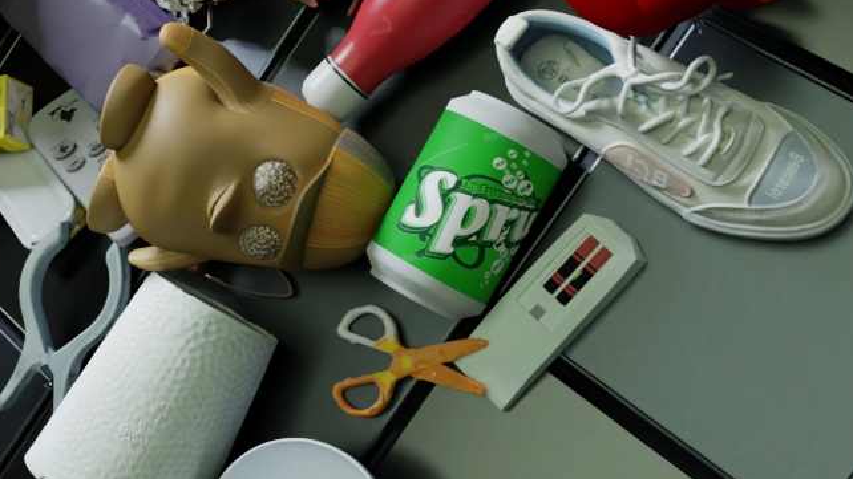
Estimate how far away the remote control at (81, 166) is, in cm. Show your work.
Edge pixels: (35, 112), (136, 236)
Actual size parallel to the image plane ≈ 13.0 cm
Size in the image = √((136 − 35)² + (236 − 112)²) = 160 px
Focal length ≈ 1220 px
Depth = focal length × actual size ÷ size in the image = 1220 × 13.0 ÷ 160 = 99.1 cm
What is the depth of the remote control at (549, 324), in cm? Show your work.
Edge pixels: (621, 228), (476, 382)
Actual size parallel to the image plane ≈ 14.0 cm
Size in the image = √((621 − 476)² + (382 − 228)²) = 212 px
Depth = focal length × actual size ÷ size in the image = 1220 × 14.0 ÷ 212 = 80.6 cm
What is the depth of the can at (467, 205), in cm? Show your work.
Edge pixels: (521, 110), (413, 301)
Actual size parallel to the image plane ≈ 14.7 cm
Size in the image = √((521 − 413)² + (301 − 110)²) = 219 px
Depth = focal length × actual size ÷ size in the image = 1220 × 14.7 ÷ 219 = 81.9 cm
